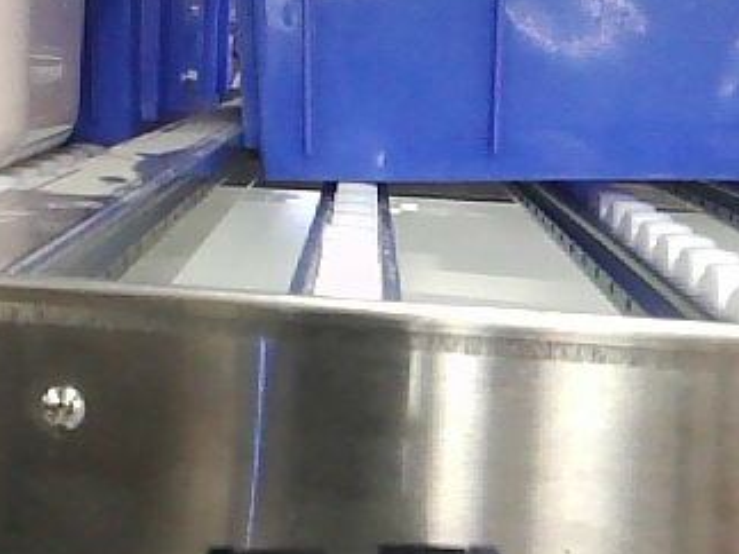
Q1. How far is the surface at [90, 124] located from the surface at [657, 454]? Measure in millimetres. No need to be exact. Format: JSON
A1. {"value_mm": 496}

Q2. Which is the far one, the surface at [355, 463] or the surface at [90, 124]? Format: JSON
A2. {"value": "surface at [90, 124]"}

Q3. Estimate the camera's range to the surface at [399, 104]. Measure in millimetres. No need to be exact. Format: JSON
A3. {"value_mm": 584}

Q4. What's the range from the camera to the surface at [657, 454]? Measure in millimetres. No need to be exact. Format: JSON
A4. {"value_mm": 227}

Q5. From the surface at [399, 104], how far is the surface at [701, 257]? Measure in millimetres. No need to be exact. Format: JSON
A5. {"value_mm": 204}

